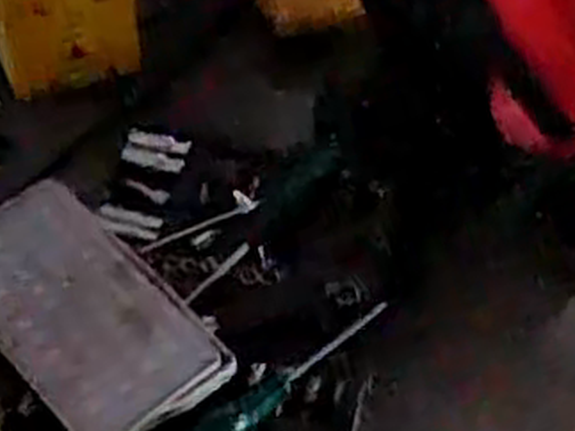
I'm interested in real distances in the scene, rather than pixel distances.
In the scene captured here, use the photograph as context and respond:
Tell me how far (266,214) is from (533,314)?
0.228 m

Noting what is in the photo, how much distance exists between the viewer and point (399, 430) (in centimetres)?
75.4

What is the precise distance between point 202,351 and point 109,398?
6.9 cm

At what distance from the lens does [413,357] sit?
30.70 inches

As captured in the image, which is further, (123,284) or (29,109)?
(29,109)

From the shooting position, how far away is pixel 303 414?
0.763 meters

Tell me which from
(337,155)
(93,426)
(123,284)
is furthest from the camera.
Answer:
(337,155)

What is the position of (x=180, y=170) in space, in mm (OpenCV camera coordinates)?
(-86, -37, 887)

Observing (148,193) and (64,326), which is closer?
(64,326)

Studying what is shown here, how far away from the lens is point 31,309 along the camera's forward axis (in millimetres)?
774

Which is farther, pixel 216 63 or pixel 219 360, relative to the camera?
pixel 216 63

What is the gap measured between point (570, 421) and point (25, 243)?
1.350 ft

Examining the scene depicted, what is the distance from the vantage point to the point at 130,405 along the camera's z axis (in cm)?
72.6

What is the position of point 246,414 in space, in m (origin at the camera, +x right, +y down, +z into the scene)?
(-0.028, 0.139, 0.763)

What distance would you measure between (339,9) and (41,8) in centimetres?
24.8

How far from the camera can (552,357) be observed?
76.3cm

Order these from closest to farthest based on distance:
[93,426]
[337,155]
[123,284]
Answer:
1. [93,426]
2. [123,284]
3. [337,155]

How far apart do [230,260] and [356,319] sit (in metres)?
0.108

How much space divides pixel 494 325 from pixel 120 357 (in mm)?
267

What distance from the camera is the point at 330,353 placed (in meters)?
0.787

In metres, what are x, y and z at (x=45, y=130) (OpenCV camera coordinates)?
(-0.198, -0.069, 0.916)

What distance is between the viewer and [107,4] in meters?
0.865

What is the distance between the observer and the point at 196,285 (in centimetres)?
81.5
